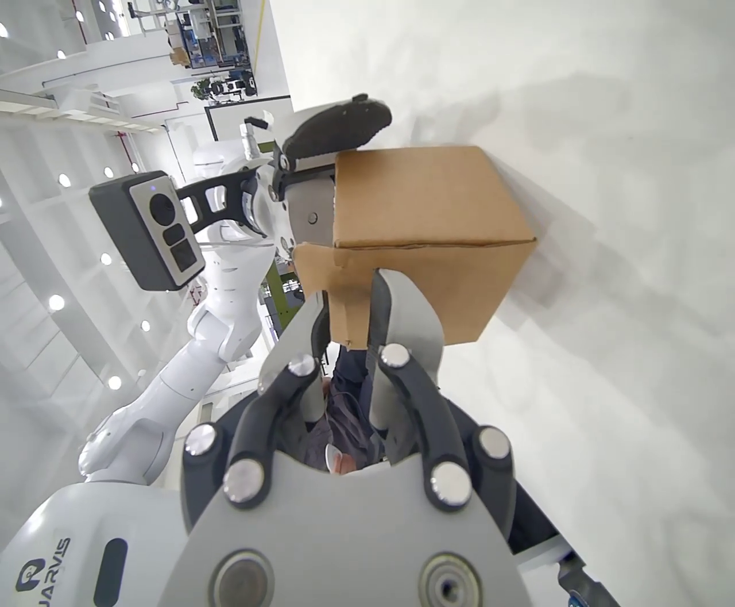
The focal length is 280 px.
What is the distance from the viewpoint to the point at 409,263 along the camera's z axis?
0.384 ft

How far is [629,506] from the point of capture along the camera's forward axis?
0.12 metres

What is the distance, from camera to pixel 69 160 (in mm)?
4650

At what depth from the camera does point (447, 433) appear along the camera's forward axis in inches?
2.48

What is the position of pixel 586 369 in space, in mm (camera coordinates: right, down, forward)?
(112, 40, 125)

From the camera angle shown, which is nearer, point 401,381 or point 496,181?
point 401,381

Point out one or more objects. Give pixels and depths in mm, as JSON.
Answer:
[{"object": "carton", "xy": [426, 195], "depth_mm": 127}]

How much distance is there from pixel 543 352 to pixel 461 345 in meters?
0.09

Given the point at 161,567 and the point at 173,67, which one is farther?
the point at 173,67

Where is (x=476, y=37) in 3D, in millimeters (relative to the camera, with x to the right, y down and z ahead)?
(59, -125, 125)

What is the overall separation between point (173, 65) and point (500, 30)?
675.5cm

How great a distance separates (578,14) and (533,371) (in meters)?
0.17

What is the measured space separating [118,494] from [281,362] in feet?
1.48

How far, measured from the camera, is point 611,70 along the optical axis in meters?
0.08

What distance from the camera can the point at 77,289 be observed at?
13.790 feet

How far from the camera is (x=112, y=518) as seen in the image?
0.29m

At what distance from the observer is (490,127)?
0.448 ft

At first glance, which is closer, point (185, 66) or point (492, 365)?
point (492, 365)
